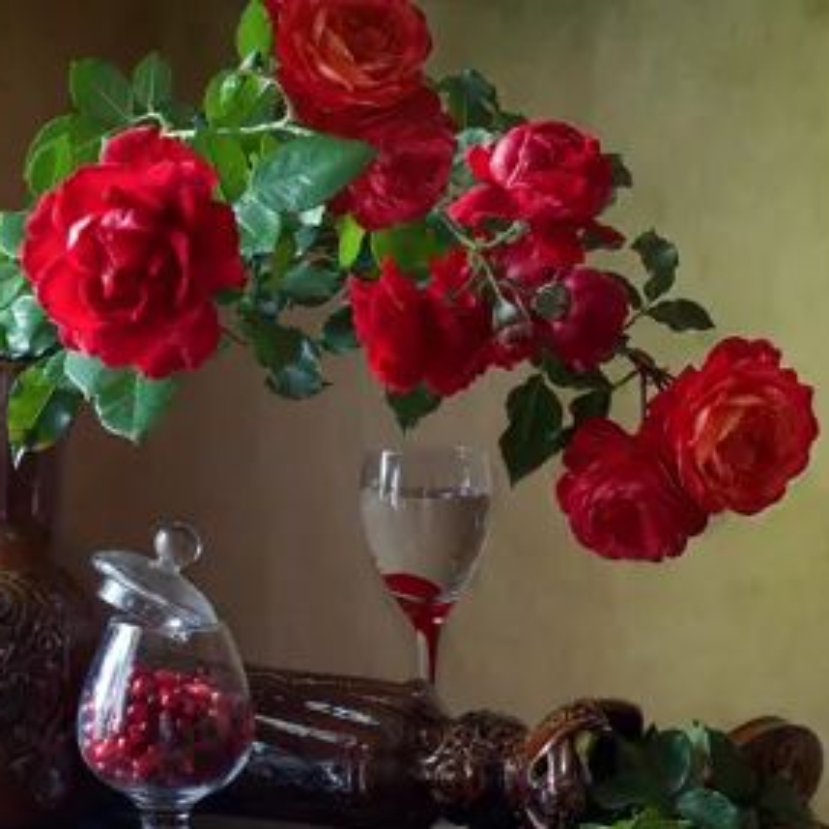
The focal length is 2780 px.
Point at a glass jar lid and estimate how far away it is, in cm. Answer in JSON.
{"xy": [157, 584], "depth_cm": 126.1}
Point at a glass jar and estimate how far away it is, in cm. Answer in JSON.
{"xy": [166, 717], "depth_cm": 125.3}
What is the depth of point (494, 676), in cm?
166.3
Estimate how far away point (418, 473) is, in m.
1.380
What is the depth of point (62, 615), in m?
1.281
